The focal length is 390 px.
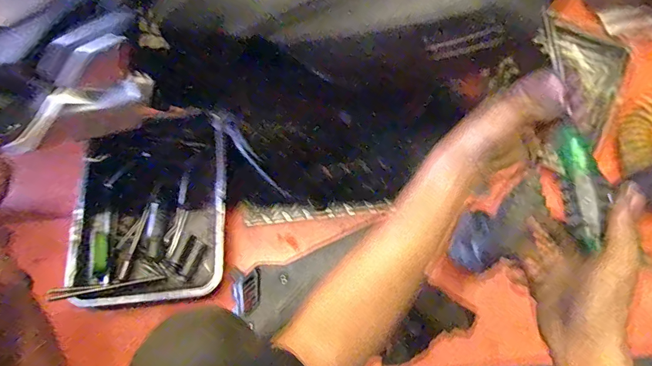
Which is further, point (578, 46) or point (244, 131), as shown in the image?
point (578, 46)

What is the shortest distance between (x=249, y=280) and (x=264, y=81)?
0.369 metres

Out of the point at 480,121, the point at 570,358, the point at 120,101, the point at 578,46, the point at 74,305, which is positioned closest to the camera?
the point at 570,358

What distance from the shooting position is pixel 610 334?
0.279m

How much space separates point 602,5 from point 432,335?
79.7 centimetres

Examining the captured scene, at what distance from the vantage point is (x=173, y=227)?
0.773 metres

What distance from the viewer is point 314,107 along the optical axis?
0.776 m

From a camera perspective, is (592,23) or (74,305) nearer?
(74,305)

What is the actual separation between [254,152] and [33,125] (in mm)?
378

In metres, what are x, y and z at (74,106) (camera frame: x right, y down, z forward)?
(-0.281, -0.086, 0.440)

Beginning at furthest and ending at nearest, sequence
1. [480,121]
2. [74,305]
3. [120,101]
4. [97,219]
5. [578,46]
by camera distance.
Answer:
1. [578,46]
2. [97,219]
3. [74,305]
4. [120,101]
5. [480,121]

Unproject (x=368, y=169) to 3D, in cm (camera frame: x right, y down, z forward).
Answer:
(8.5, -2.6, 79.1)

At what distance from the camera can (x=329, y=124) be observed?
0.787 metres

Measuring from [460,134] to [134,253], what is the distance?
63.4 cm

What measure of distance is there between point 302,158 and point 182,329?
0.459 metres

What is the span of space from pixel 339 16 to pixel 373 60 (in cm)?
10.0

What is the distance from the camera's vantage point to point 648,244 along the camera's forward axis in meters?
0.740

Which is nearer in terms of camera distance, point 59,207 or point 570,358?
point 570,358

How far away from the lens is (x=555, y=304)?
320 millimetres

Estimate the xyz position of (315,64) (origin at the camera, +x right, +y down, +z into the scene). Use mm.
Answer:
(-20, -222, 739)

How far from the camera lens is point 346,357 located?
377mm

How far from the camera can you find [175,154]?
819mm

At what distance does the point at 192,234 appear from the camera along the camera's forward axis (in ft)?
2.530
